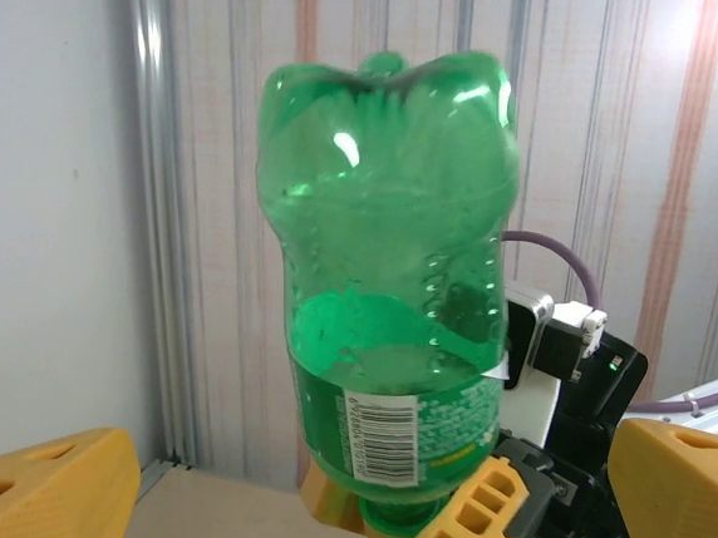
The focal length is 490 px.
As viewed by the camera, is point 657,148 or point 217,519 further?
point 217,519

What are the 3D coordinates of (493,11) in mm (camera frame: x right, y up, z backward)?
(179, 342, -640)

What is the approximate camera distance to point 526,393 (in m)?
0.217

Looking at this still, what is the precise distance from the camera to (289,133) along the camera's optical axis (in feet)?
0.300

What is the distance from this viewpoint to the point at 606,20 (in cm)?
61.0

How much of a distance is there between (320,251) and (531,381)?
0.152m

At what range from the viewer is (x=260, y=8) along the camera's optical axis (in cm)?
71.1

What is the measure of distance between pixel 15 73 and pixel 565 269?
784 millimetres

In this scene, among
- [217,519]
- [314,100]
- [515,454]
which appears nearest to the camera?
[314,100]

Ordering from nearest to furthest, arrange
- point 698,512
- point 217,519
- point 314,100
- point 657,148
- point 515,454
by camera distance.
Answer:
point 698,512
point 314,100
point 515,454
point 657,148
point 217,519

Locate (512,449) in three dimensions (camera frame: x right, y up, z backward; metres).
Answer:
(0.063, -0.074, -0.200)

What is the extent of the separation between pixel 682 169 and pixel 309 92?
0.702 meters

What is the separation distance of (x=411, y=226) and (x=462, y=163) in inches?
0.59

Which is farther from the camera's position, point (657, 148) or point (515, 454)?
point (657, 148)

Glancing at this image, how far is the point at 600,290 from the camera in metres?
0.696

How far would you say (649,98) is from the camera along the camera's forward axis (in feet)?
2.037

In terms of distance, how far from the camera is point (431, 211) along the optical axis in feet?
0.305

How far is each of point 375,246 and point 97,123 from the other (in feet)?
2.665

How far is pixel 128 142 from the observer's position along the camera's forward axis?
2.727 ft

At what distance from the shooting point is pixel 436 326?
0.106 meters

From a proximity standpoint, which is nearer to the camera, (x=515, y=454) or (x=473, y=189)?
(x=473, y=189)

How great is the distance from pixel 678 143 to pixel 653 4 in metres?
0.175

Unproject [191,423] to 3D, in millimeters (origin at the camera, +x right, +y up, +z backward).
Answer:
(-322, -297, -944)
